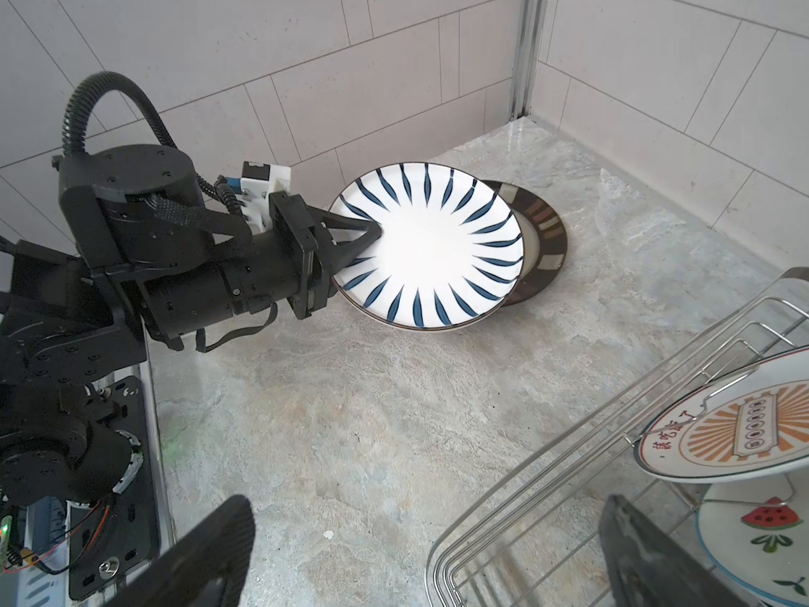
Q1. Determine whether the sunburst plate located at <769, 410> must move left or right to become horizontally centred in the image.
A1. left

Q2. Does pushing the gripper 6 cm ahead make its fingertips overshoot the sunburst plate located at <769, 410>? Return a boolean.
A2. false

